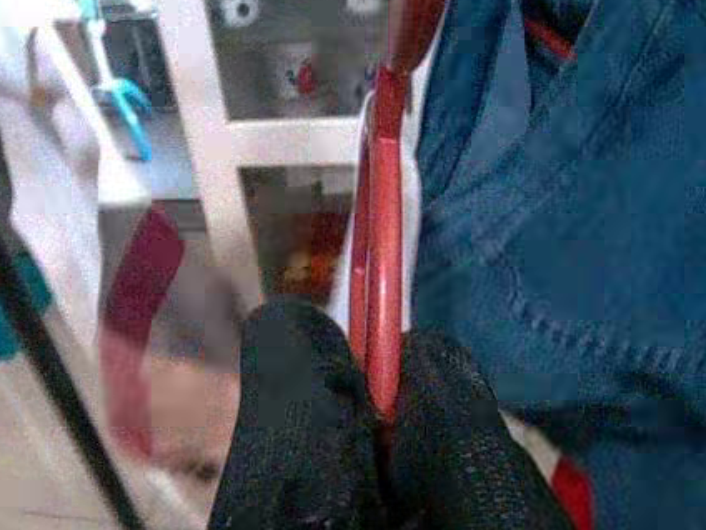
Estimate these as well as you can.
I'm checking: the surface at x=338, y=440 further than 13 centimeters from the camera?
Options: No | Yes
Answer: No
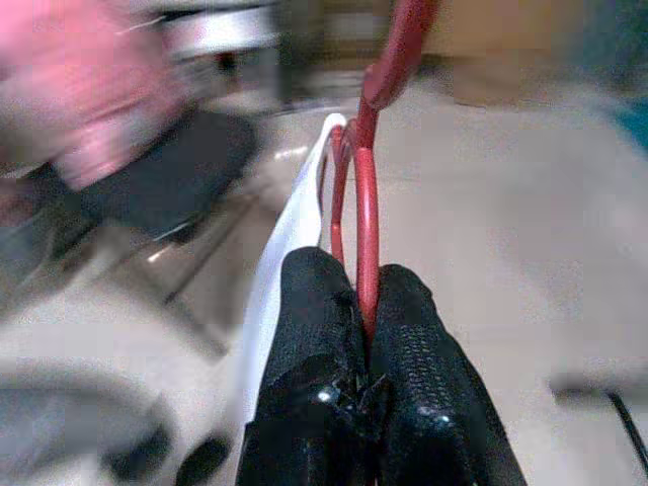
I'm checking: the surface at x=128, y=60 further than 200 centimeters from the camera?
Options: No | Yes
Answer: No
